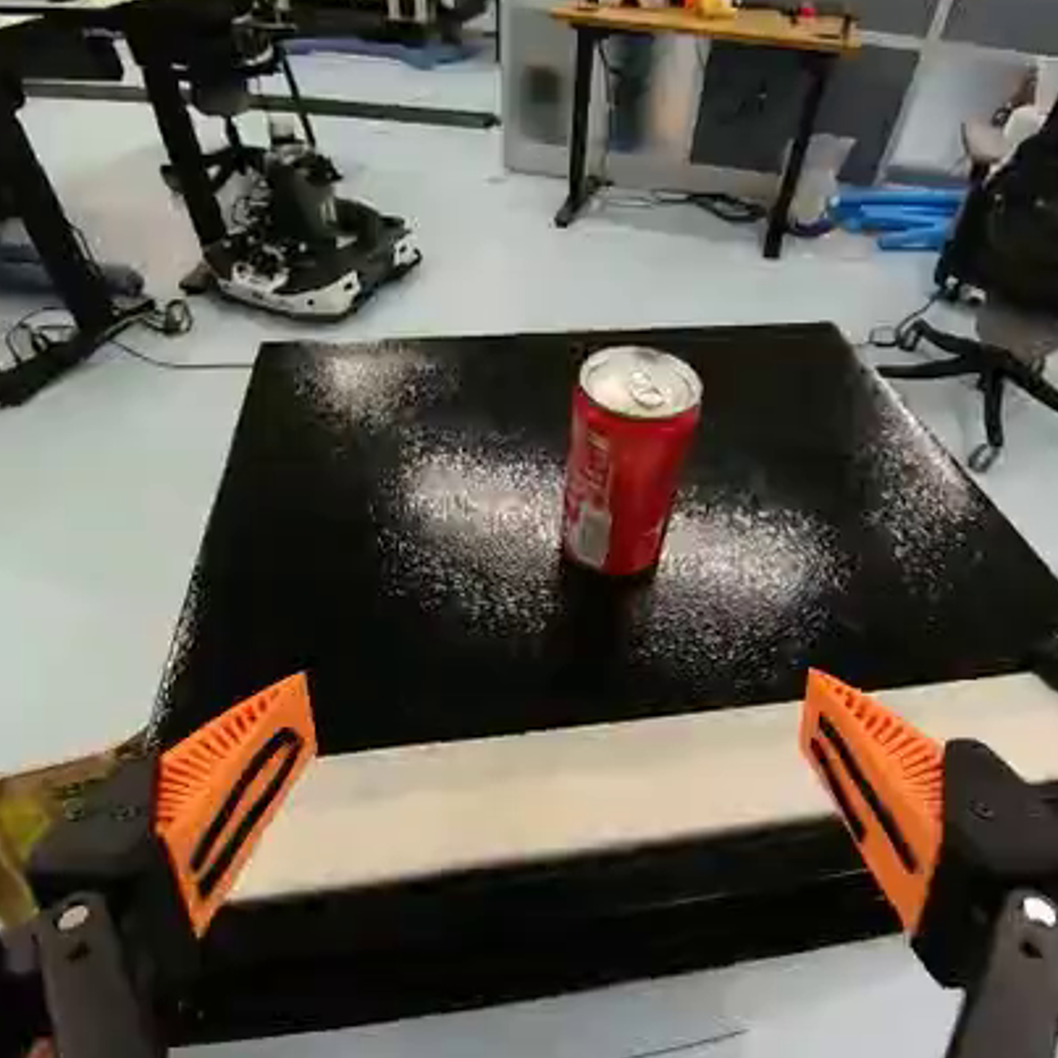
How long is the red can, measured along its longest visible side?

115 mm.

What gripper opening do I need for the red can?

53 mm.

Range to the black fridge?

342 mm.

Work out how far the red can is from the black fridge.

151 mm.

